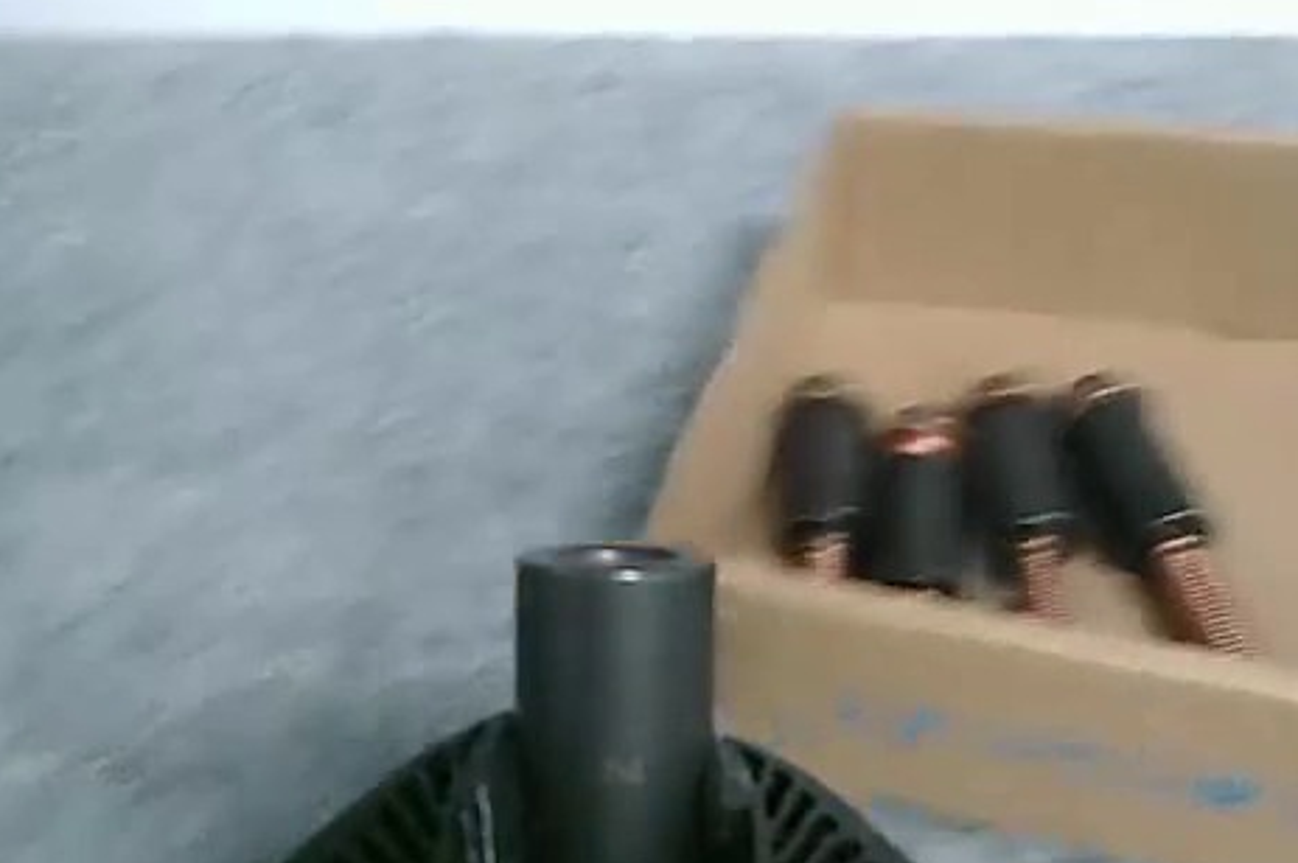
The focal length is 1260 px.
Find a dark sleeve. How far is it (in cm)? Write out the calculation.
Location: (612, 718)
Edges: (521, 750), (717, 751)
Size in pixels = √((717 − 521)² + (751 − 750)²) = 196 px
Actual size ≈ 1.9 cm
Depth = focal length × actual size ÷ size in pixels = 1260 × 1.9 ÷ 196 = 12.2 cm
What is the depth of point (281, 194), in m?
0.38
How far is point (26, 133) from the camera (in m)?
0.42
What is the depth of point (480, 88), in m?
0.42
